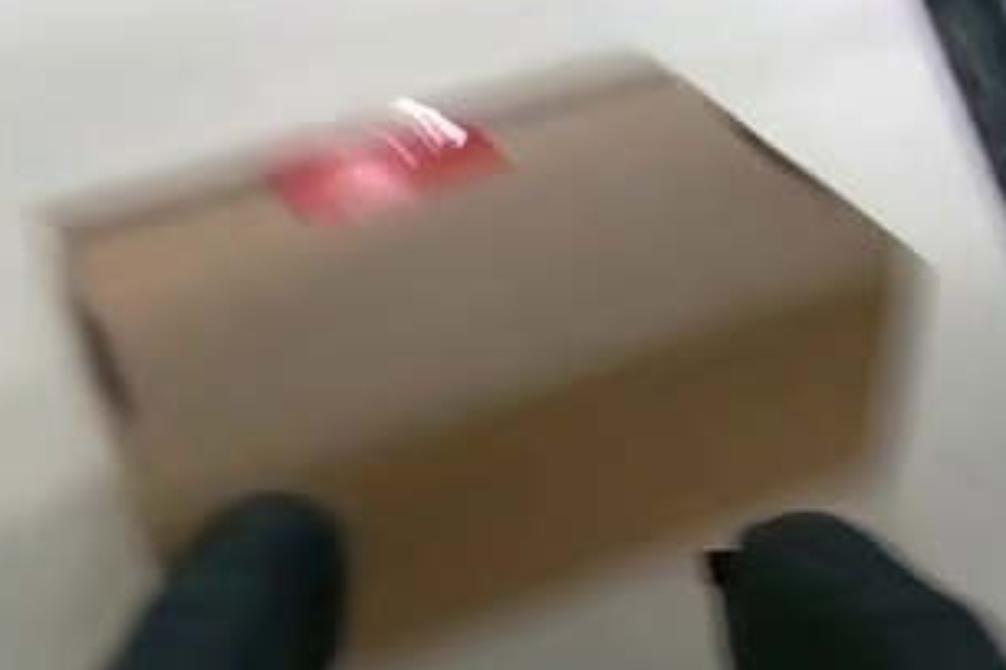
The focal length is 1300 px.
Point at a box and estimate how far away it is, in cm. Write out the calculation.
Location: (553, 326)
Endpoints: (126, 463), (863, 220)
Size in the image = √((863 - 126)² + (463 - 220)²) = 776 px
Physical size ≈ 14.0 cm
Depth = focal length × physical size / size in the image = 1300 × 14.0 / 776 = 23.5 cm
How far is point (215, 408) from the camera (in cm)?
21.7
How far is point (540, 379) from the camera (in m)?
0.219
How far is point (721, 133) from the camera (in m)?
0.267
